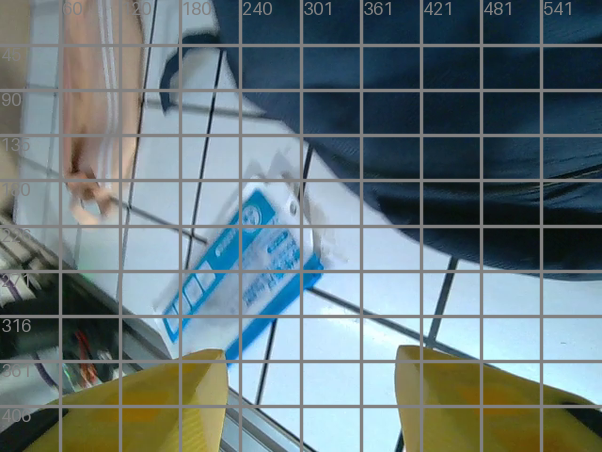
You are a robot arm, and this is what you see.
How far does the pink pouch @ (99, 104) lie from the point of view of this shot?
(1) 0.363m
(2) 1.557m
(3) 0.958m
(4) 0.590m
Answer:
1
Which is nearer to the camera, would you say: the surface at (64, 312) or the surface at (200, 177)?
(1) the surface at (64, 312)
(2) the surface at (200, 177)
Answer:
2
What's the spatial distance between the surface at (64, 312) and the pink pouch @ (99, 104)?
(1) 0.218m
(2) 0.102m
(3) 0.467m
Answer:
1
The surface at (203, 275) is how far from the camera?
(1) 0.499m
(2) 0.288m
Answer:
2
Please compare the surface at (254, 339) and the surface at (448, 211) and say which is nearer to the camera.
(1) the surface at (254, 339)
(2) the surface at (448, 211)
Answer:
2
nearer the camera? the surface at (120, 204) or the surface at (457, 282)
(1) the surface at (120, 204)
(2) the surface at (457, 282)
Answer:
2
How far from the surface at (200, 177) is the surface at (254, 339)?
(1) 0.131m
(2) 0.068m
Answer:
1
